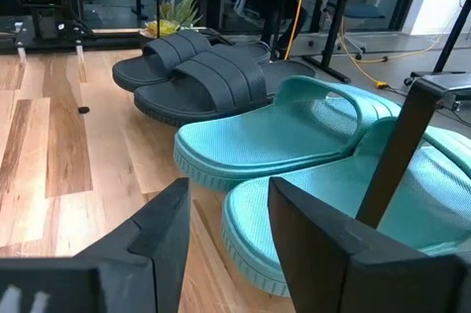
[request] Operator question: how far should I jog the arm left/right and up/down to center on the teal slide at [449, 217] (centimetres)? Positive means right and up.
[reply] [15, -7]
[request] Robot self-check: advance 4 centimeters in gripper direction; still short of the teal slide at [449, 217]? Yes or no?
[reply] Yes
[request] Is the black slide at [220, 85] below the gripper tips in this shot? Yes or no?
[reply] No
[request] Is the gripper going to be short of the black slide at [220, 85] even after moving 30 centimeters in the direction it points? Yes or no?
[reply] No
